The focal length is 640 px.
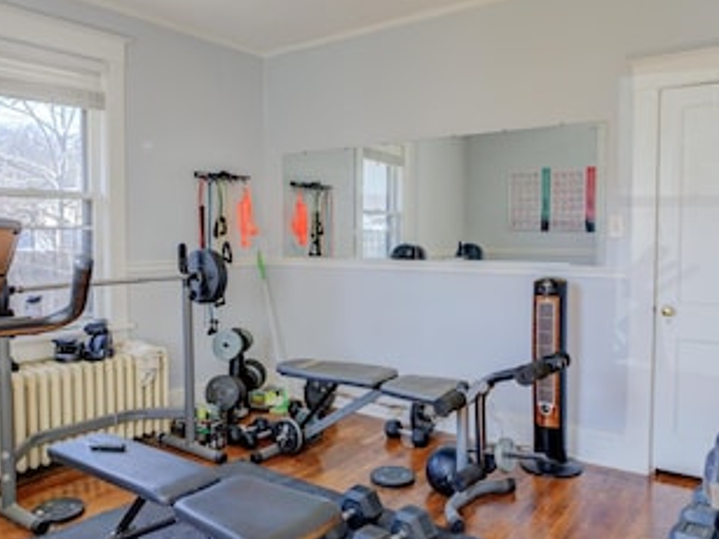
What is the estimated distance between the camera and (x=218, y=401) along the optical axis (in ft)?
13.6

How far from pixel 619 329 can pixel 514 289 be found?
64 cm

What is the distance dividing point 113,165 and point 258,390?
1.86 meters

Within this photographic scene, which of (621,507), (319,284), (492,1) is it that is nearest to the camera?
(621,507)

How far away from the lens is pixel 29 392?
3.34 m

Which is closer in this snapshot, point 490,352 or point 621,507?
point 621,507

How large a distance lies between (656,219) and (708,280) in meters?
0.40

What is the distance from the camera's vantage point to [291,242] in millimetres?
5058

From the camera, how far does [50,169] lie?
378 cm

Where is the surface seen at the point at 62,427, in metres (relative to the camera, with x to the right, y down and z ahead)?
(-1.53, 0.81, 3.27)

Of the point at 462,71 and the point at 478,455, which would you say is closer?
the point at 478,455

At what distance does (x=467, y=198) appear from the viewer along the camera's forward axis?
4.08 meters

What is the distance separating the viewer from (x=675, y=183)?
3376mm

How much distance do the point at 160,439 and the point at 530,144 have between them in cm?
290

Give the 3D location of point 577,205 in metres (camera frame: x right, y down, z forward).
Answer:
(1.24, -0.37, 3.68)

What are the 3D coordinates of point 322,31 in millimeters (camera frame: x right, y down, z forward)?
(-274, -1708, 4543)

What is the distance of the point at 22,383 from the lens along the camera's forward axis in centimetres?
333

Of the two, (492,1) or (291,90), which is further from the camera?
(291,90)

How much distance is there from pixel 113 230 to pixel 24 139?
0.73 metres

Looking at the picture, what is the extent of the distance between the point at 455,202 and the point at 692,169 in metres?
1.37

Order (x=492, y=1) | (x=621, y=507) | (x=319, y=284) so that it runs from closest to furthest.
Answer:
1. (x=621, y=507)
2. (x=492, y=1)
3. (x=319, y=284)

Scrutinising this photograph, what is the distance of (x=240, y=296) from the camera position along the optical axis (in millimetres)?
4918

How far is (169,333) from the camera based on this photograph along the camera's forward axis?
4.39m
